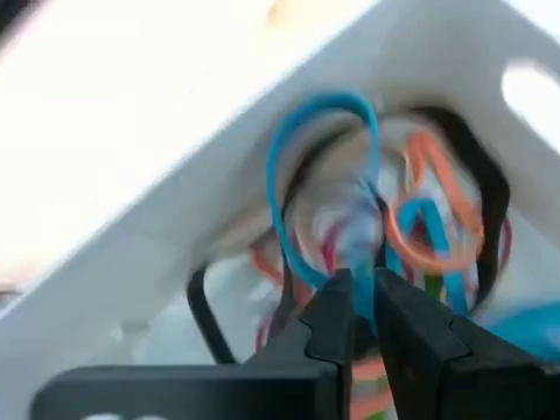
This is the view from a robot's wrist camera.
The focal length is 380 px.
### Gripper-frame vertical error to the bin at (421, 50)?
up by 6.4 cm

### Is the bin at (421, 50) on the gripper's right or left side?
right

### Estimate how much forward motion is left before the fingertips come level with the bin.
4.8 cm

